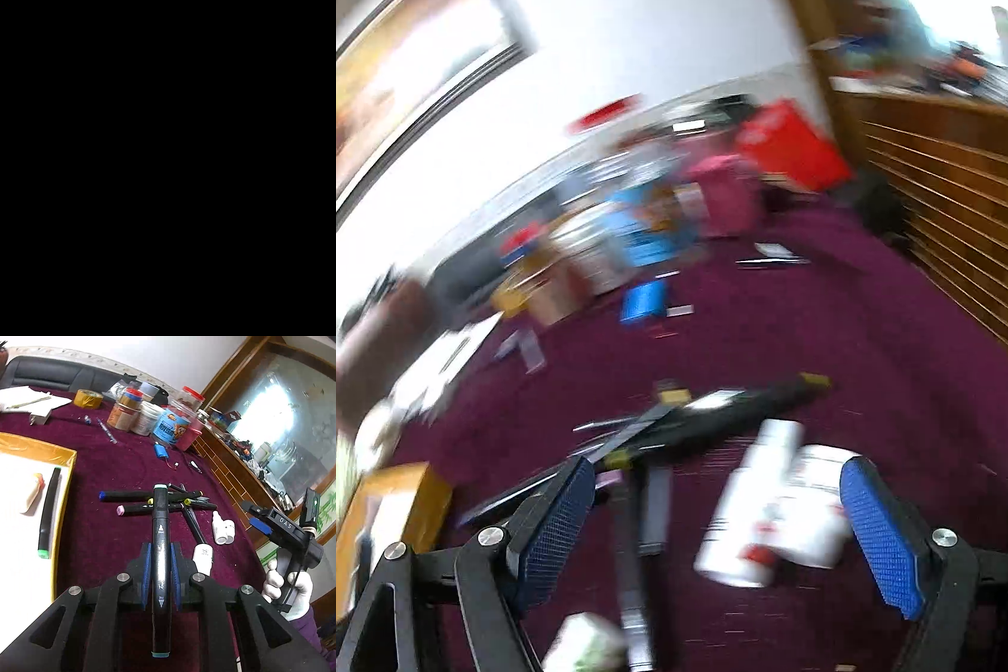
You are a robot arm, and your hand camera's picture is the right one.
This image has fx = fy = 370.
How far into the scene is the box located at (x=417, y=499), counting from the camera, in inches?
10.8 in
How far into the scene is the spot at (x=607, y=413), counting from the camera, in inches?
12.2 in
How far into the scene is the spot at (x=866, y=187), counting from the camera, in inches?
37.7 in
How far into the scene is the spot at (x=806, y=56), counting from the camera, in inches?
43.6 in
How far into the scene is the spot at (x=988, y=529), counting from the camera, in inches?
4.3 in
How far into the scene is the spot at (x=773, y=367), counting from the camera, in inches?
10.5 in
